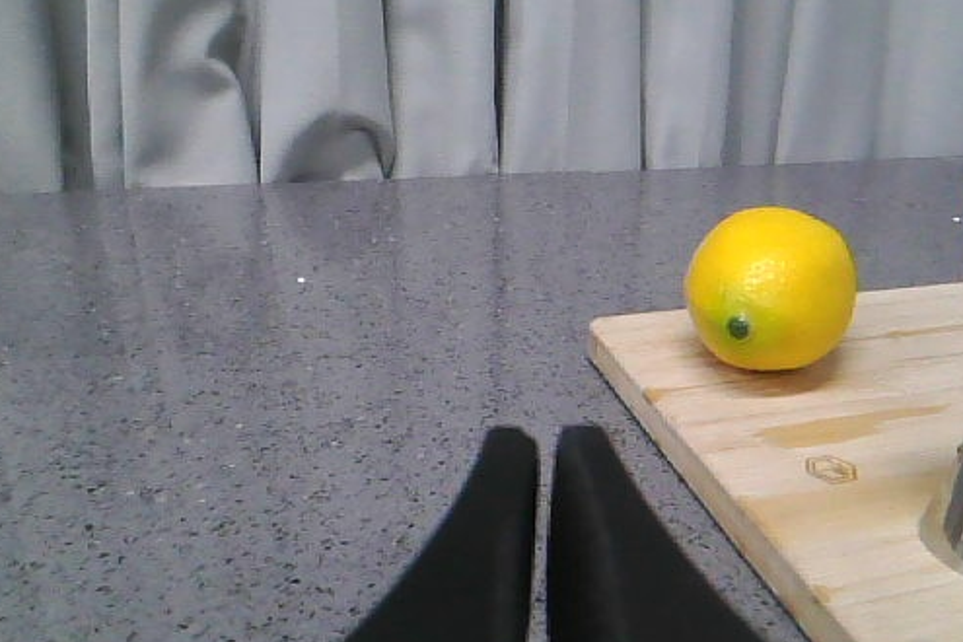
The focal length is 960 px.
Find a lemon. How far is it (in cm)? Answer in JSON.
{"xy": [773, 275], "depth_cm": 35.8}
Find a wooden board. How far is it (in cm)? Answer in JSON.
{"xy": [816, 463], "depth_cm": 32.5}
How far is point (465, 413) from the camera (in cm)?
38.5
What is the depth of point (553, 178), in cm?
74.0
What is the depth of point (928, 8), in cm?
82.2
